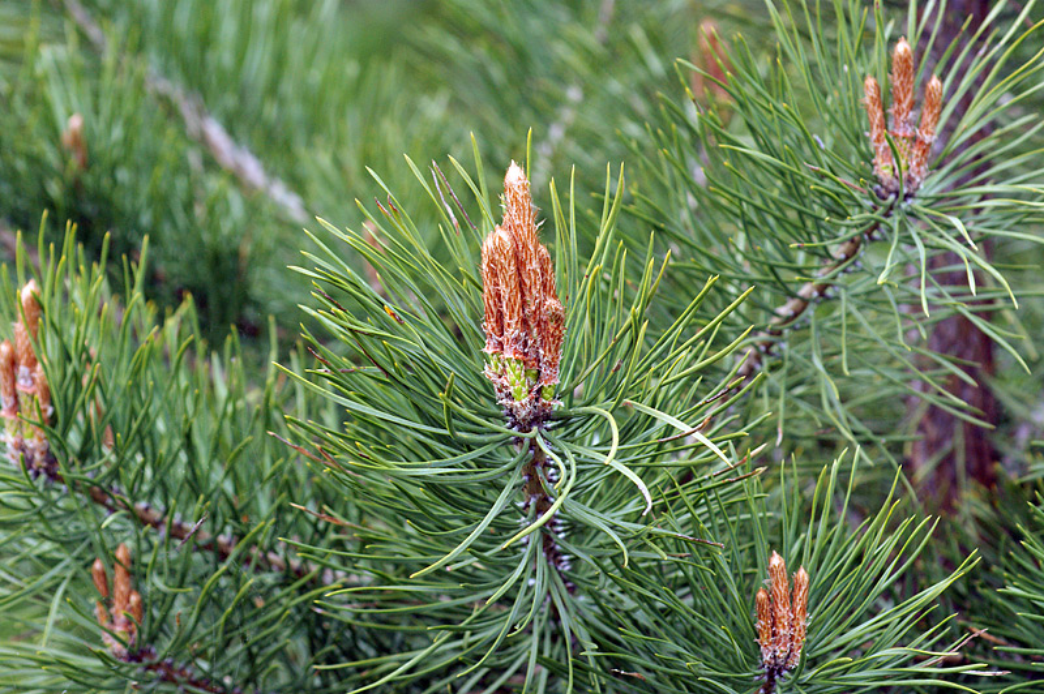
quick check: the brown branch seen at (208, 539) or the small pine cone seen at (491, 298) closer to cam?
Weighing the brown branch seen at (208, 539) against the small pine cone seen at (491, 298) for camera distance, the nearer is the small pine cone.
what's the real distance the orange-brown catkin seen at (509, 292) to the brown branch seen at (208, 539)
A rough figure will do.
The straight-line distance between the orange-brown catkin seen at (509, 292) and the brown branch seen at (208, 539) is 12 cm.
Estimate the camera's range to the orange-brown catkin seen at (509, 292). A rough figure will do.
The camera sees the orange-brown catkin seen at (509, 292) at a depth of 24 cm.
